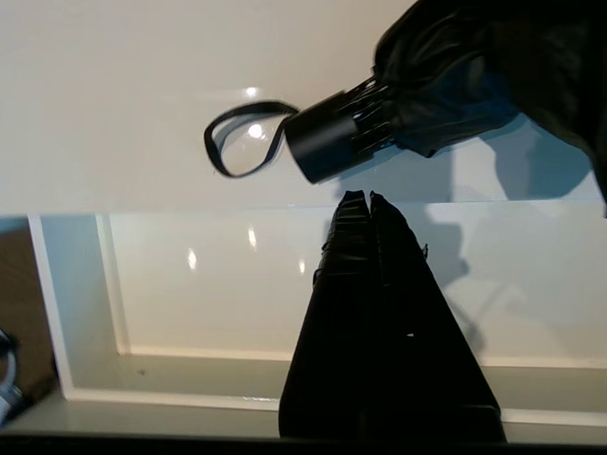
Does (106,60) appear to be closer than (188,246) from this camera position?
Yes

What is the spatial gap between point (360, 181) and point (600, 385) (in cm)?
28.6

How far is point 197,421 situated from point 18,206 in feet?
0.718

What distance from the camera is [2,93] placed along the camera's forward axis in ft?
0.908

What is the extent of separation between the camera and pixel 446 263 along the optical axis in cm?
35.6

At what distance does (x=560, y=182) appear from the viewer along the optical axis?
21.4 centimetres

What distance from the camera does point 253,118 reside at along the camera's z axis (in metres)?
0.245

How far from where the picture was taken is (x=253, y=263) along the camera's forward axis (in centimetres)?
39.9

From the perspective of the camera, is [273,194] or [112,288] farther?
[112,288]

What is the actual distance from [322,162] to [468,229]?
0.666 feet

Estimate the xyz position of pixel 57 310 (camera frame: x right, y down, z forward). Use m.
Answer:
(-0.227, 0.077, 0.389)

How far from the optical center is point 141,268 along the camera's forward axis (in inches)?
16.90

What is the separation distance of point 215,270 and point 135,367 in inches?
5.32

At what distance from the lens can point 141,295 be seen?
0.437 m

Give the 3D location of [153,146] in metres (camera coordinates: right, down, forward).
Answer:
(-0.094, -0.051, 0.262)

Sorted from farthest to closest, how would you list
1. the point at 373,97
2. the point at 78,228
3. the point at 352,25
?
the point at 78,228 → the point at 352,25 → the point at 373,97

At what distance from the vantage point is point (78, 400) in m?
0.401

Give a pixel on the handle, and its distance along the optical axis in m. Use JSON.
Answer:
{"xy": [327, 141], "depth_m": 0.192}
